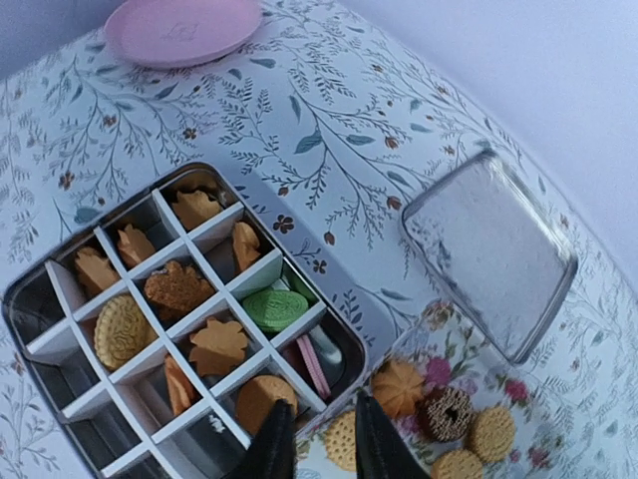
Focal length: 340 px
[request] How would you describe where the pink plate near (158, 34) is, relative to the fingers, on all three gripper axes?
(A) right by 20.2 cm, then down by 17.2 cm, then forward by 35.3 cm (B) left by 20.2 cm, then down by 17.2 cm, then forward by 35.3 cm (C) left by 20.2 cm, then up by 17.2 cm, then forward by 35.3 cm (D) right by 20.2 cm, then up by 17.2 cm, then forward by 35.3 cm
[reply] C
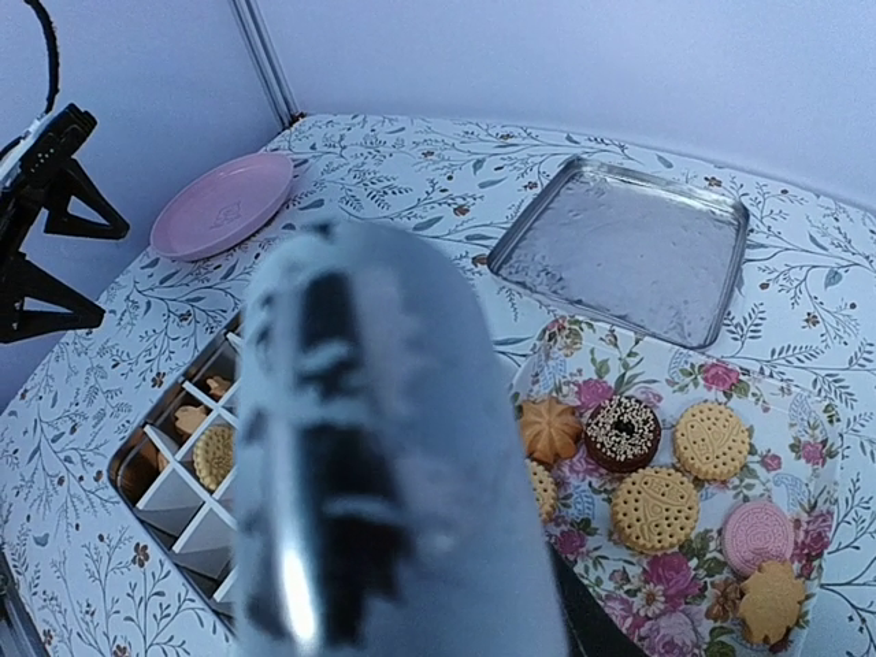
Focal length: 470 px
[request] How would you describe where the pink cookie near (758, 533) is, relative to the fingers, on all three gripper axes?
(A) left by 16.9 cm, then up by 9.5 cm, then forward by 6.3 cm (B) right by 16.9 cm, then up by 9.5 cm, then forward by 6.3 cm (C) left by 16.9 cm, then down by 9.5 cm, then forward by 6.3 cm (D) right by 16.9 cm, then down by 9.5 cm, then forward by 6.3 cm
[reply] D
